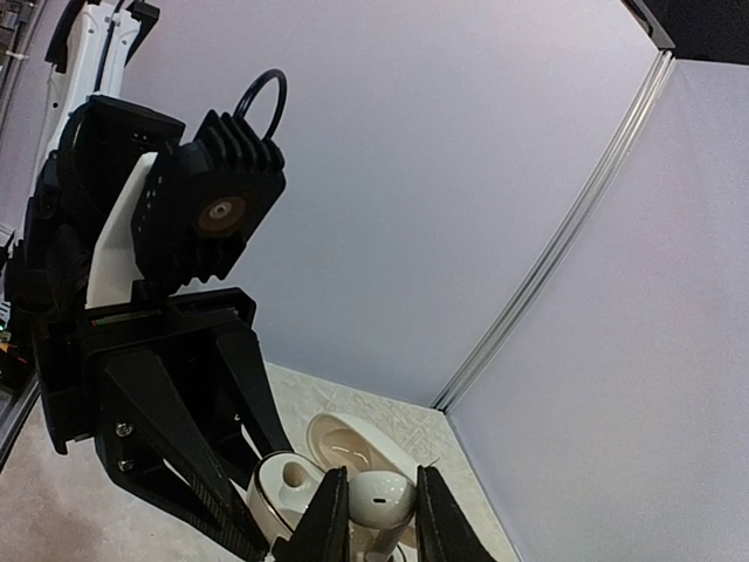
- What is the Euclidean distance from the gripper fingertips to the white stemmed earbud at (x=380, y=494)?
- 0.010 m
